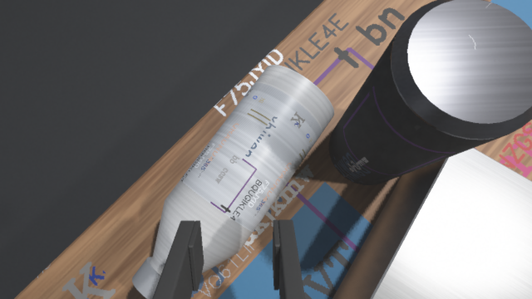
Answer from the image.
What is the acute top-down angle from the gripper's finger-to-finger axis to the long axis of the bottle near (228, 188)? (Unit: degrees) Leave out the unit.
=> 54
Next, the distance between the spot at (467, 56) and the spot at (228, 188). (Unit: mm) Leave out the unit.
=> 123
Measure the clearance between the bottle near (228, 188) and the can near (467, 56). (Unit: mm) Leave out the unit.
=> 5
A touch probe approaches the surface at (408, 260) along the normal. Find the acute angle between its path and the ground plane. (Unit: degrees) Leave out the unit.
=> 90
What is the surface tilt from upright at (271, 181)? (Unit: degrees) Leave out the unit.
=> 42
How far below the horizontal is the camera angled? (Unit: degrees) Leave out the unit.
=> 77
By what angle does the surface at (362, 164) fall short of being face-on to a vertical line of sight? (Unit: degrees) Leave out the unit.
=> 90
